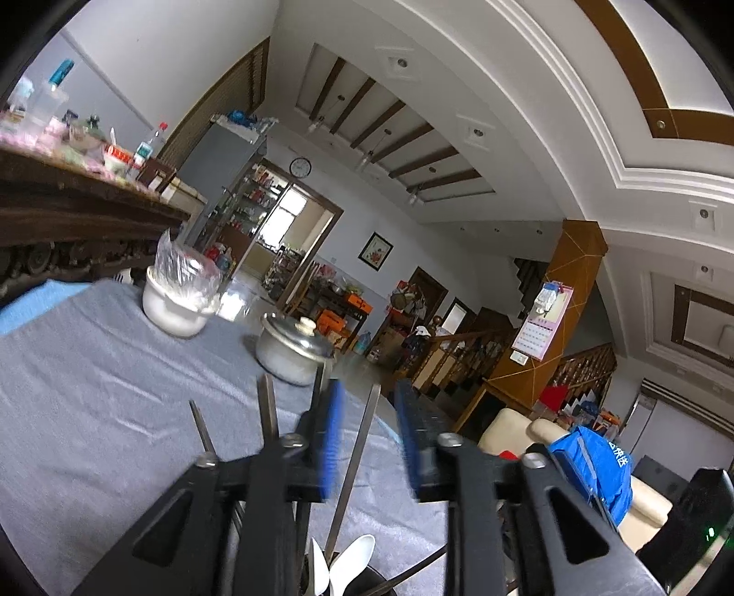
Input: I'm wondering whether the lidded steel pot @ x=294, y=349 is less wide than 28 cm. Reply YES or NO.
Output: YES.
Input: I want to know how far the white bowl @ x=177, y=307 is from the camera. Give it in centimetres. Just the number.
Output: 43.3
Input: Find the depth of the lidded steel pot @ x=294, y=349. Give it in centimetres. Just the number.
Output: 59.8
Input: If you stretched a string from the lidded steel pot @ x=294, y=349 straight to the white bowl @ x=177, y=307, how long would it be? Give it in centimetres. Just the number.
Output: 26.6
